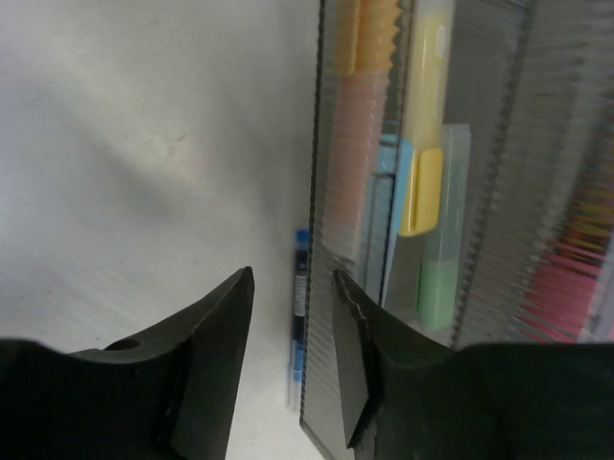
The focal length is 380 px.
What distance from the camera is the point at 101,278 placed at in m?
0.19

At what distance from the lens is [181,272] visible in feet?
0.69

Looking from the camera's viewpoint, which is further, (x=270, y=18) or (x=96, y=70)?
(x=270, y=18)

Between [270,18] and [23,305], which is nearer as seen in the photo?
[23,305]

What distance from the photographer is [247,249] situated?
22.8cm

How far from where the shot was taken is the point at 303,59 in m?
0.21

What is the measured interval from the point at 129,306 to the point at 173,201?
0.06 m

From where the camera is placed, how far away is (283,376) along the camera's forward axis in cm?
27.6

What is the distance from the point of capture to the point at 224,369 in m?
0.10

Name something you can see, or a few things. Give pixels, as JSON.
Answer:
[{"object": "blue pen", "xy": [299, 288]}, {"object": "box wall", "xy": [480, 192]}, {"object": "yellow highlighter", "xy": [427, 126]}]

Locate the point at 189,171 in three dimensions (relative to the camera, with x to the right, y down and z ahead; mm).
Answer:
(-61, -34, 195)

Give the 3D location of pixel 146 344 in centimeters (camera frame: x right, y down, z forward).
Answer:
(-3.2, 2.2, 7.5)

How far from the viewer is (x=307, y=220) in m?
0.25

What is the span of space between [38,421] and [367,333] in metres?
0.06

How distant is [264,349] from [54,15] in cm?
21.2

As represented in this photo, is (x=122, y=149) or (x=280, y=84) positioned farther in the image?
(x=280, y=84)

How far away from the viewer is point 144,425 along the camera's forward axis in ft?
0.19
